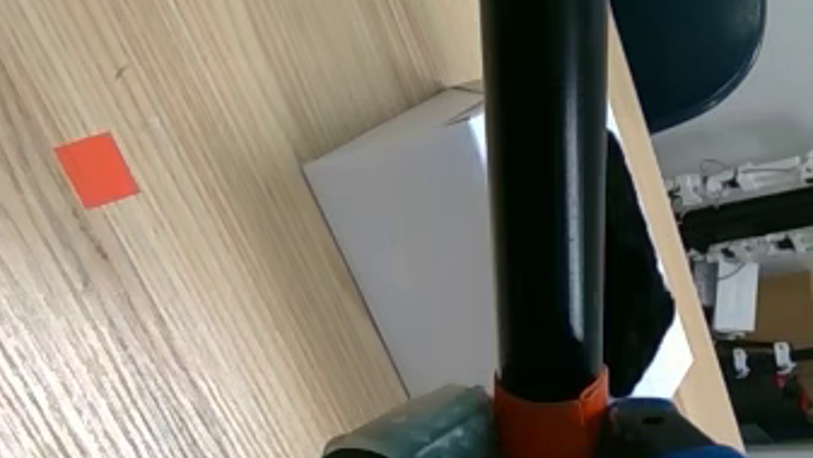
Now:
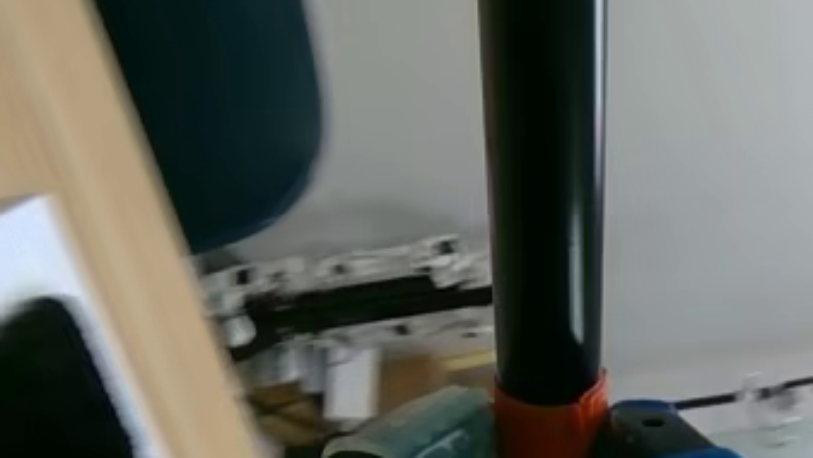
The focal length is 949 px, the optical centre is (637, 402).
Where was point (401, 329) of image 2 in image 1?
[785, 242]
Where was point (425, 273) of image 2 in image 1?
out of view
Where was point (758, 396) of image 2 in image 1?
out of view
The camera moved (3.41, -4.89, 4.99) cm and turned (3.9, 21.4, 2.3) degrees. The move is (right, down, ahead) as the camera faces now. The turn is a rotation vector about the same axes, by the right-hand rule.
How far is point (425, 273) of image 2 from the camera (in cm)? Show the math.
Same point in image 1: out of view, so can't triangulate
Depth by eye ~ 185.2 cm
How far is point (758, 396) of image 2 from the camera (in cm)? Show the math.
Same point in image 1: out of view, so can't triangulate
Depth by eye ~ 194.6 cm
